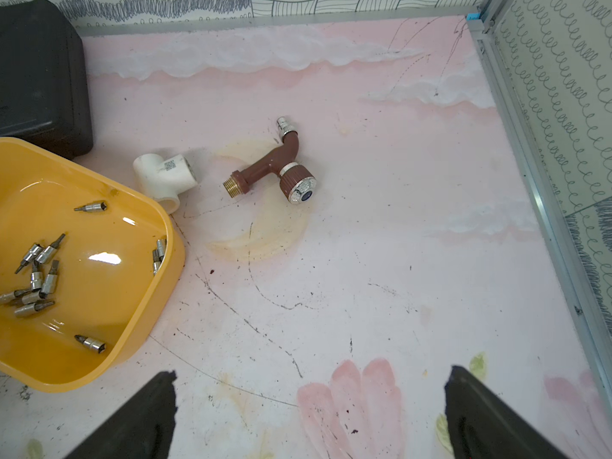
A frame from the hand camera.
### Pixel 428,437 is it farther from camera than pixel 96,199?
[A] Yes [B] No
[B] No

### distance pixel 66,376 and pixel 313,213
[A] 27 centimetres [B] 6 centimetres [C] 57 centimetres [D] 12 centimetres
[A] 27 centimetres

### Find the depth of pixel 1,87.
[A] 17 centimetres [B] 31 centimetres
[B] 31 centimetres

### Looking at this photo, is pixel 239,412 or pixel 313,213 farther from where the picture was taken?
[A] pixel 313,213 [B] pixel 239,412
[A] pixel 313,213

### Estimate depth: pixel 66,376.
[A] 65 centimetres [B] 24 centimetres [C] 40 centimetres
[B] 24 centimetres

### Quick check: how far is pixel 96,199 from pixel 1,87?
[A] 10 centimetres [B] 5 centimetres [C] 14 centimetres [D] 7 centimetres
[C] 14 centimetres

